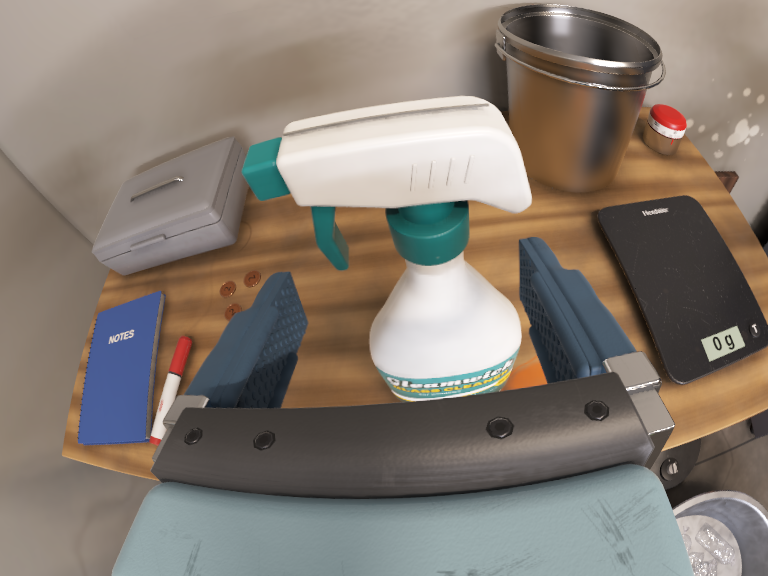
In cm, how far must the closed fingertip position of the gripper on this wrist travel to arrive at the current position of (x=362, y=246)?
28.4

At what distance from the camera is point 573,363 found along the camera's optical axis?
81mm

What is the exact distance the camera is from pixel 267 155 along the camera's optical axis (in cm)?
11.2

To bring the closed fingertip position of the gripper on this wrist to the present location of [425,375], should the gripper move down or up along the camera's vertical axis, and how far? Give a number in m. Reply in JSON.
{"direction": "down", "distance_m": 0.058}

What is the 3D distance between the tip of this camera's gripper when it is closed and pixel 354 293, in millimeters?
250

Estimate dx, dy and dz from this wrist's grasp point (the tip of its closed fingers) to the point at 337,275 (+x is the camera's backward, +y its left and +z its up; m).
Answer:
(-0.264, 0.062, 0.012)

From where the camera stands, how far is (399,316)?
19.7 centimetres

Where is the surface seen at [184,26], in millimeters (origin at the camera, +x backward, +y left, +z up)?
(-377, 282, 370)

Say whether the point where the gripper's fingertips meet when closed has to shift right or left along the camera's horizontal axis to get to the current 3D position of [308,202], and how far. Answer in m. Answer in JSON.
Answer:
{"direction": "left", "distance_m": 0.035}

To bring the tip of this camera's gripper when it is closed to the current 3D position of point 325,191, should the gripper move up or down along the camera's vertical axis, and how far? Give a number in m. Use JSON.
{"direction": "up", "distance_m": 0.030}

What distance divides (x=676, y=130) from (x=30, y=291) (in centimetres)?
122.7

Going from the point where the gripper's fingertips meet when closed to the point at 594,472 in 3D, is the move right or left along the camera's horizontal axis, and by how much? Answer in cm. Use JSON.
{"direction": "right", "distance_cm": 2.4}

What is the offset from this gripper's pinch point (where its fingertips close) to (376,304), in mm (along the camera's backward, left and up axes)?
(-234, 17, -19)

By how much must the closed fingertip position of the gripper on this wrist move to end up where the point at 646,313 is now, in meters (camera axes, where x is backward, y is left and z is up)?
(-0.145, -0.248, -0.027)

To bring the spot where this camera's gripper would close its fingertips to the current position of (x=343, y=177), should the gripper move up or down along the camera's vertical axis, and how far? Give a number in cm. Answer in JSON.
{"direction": "up", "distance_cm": 3.3}

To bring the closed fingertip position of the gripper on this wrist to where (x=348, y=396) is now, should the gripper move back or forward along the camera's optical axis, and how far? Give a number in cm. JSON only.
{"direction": "forward", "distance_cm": 18.7}

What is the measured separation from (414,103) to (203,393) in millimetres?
110

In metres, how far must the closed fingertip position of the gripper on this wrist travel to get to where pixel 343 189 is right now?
0.053

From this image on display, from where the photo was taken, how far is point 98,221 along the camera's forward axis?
0.690m

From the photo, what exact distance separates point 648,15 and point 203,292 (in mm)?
774
